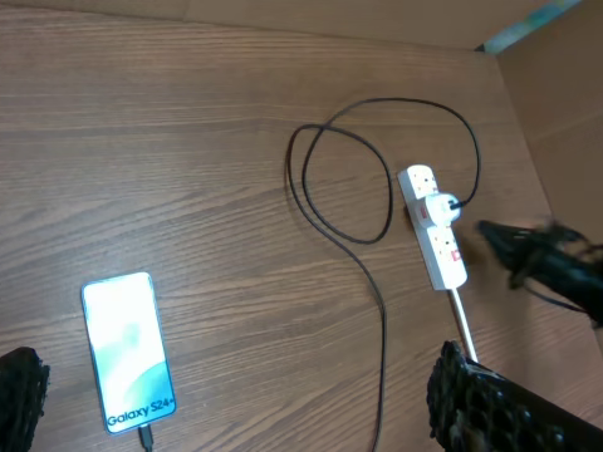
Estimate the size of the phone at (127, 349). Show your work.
True size ≈ 16.0 cm
Edges: (113, 277), (142, 425)
Size in pixels = √((142 - 113)² + (425 - 277)²) = 151 px
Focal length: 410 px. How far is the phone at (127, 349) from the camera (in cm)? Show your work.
Distance from the camera = focal length × true size / size in pixels = 410 × 16.0 / 151 = 43.4 cm
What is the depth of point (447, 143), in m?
0.771
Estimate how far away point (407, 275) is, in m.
0.646
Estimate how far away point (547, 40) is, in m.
0.833
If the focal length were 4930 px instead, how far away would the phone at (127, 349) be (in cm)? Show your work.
Distance from the camera = focal length × true size / size in pixels = 4930 × 16.0 / 151 = 522.4 cm
